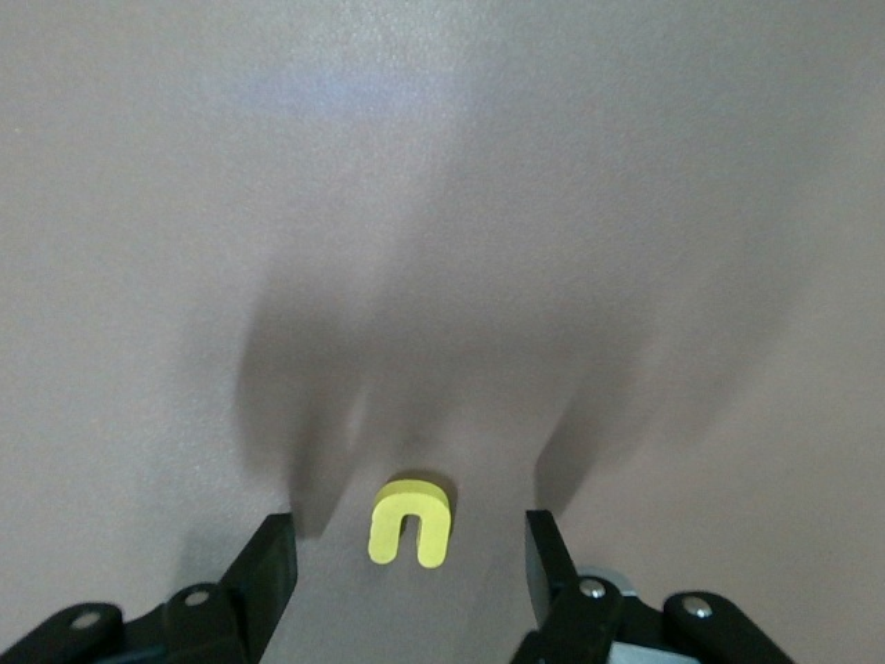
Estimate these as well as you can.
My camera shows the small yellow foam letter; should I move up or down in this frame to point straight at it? Up.
